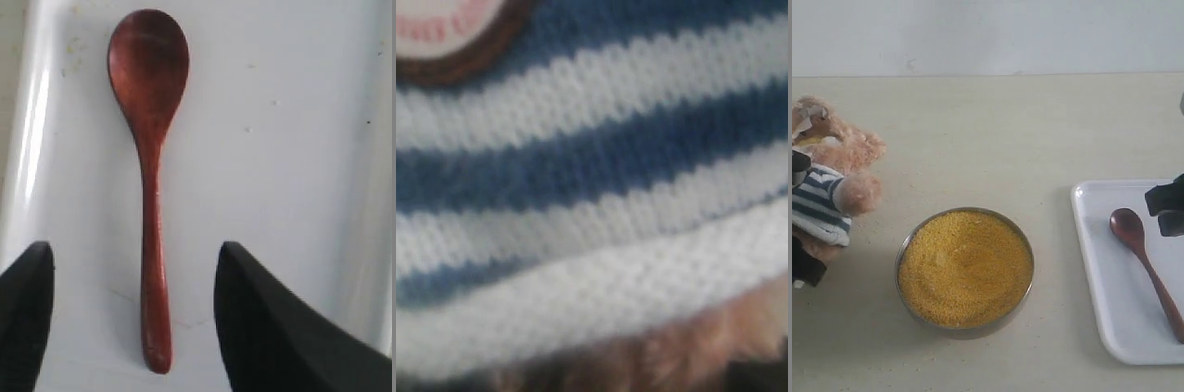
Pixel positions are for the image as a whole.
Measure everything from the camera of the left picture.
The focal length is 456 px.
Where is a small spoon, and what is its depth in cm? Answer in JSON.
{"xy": [152, 186], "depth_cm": 23.8}
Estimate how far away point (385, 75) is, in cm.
23.2
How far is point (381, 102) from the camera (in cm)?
23.2
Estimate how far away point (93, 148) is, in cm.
24.7
